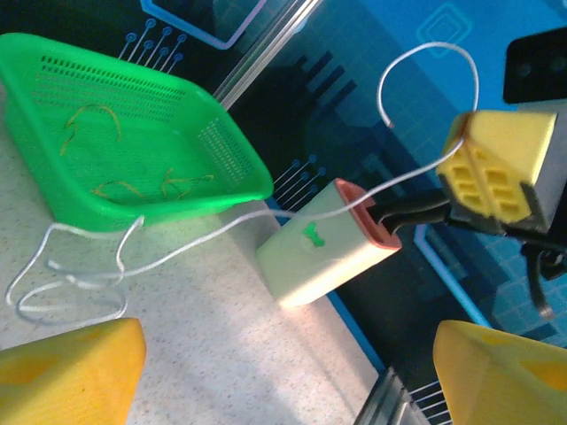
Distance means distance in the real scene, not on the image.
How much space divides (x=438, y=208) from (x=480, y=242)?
18.9 centimetres

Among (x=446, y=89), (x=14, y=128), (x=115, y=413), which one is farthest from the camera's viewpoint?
(x=446, y=89)

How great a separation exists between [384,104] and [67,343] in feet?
2.318

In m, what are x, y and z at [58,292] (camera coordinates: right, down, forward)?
(-0.227, 0.082, 0.346)

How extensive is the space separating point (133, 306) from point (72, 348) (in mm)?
355

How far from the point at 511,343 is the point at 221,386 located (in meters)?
0.403

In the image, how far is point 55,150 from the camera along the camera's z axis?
1.067ft

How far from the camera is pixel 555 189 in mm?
164

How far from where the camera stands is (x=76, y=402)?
0.217ft

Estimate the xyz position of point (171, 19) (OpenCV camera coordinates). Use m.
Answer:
(-0.203, -0.349, 0.620)

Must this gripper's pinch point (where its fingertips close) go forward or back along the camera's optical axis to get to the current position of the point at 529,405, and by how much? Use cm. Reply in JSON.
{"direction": "back", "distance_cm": 3.4}

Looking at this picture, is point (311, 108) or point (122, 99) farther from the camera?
point (311, 108)

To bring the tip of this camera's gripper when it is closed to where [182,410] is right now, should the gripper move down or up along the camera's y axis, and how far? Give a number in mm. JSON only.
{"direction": "down", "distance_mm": 176}

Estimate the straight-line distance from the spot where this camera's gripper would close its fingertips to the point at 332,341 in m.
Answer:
0.583

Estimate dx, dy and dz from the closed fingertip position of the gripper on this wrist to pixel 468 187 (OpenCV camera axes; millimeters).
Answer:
(99, -48, 92)

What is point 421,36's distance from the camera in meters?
0.642

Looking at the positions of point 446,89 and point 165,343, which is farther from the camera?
point 446,89

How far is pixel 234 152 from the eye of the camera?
2.140 ft

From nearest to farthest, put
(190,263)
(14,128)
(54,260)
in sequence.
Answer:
(54,260) → (14,128) → (190,263)

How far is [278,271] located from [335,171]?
0.923ft

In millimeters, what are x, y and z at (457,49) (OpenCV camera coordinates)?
(296, -277, 581)

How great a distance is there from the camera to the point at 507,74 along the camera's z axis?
0.222 meters

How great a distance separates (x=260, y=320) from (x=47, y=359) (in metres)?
0.479

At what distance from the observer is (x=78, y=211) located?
35.4 cm

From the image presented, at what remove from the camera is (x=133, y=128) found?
58.1 cm

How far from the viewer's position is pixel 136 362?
0.298 ft

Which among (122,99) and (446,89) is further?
(446,89)
